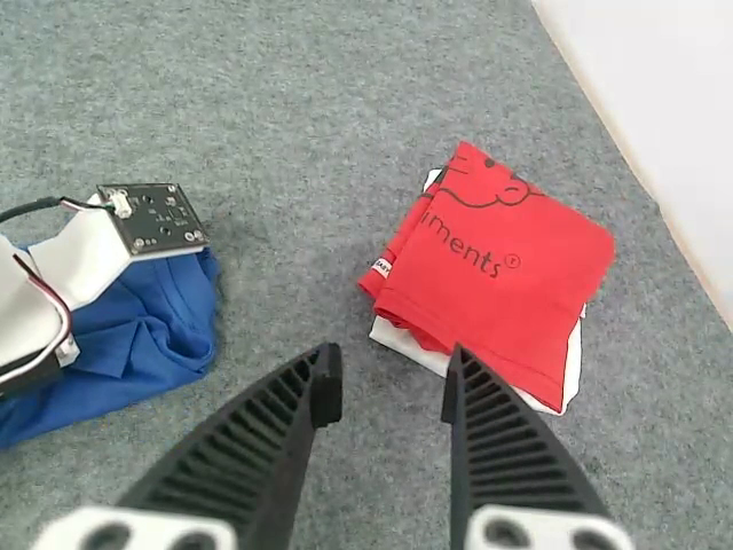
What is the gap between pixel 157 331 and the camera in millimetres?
298

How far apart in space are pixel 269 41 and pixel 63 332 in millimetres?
347

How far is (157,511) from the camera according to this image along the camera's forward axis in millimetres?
76

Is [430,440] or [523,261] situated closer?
[430,440]

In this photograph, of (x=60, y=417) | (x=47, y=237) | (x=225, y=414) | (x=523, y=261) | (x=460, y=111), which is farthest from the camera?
(x=460, y=111)

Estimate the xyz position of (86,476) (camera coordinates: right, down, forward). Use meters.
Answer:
(-0.159, 0.110, 0.283)

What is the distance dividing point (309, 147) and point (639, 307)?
311 mm

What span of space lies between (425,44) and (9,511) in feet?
1.650

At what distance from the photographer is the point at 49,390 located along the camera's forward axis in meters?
0.282

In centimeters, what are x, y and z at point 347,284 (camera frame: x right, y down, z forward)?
(-2.2, 0.7, 37.8)

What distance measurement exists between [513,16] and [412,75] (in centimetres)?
17.9

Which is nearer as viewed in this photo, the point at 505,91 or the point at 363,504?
the point at 363,504

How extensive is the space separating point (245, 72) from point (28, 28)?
170 millimetres

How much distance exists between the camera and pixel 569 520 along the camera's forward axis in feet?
0.243

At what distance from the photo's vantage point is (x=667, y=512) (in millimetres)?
365

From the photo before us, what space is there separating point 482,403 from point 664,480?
0.349 m

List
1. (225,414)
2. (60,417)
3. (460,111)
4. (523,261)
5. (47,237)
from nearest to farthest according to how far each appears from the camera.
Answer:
(225,414) → (60,417) → (47,237) → (523,261) → (460,111)

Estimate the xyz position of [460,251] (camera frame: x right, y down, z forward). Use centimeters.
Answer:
(6.2, -1.8, 38.1)

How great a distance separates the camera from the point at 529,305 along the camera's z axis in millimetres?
378

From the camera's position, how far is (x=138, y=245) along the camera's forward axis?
8.93 inches

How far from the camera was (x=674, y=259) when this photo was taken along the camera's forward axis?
1.579 ft

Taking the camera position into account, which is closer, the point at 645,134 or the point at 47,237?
the point at 47,237

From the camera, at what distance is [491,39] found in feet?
1.832
